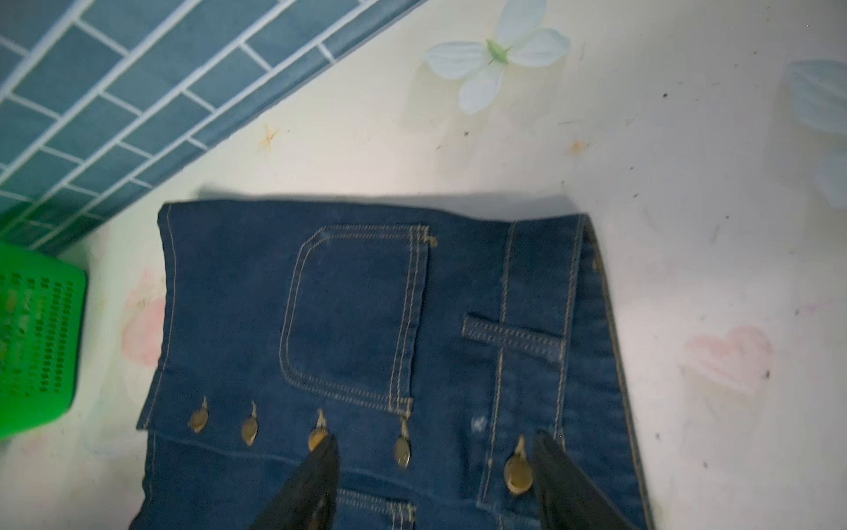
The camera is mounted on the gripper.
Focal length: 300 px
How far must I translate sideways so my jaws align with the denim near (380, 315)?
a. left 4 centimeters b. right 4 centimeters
a
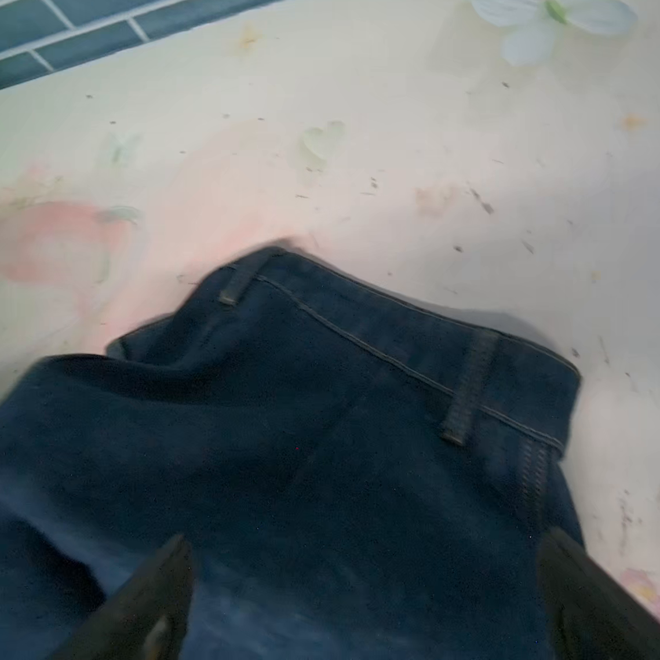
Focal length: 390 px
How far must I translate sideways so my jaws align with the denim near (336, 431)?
Left 1 centimeter.
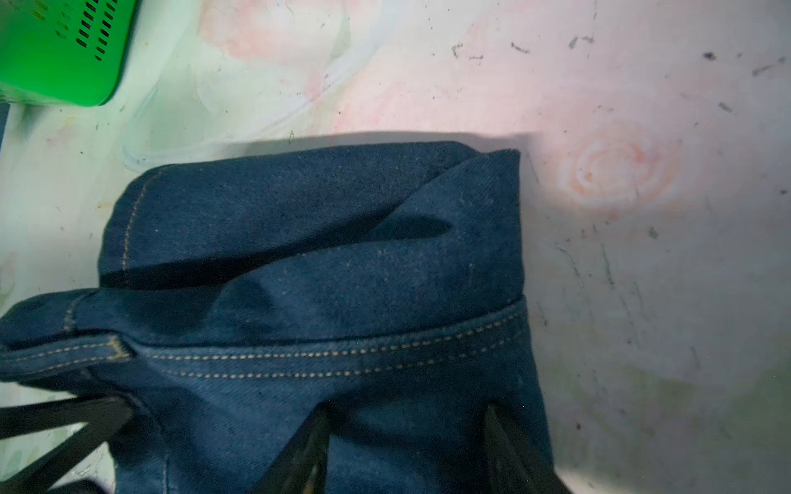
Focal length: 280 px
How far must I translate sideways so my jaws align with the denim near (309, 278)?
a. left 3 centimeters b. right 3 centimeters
a
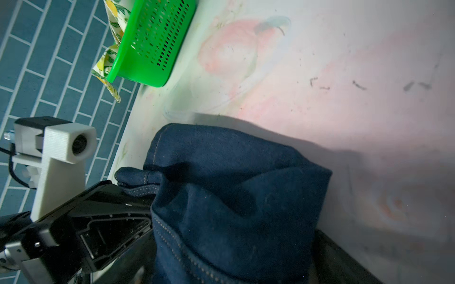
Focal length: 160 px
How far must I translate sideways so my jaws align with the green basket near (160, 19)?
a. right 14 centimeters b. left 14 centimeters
b
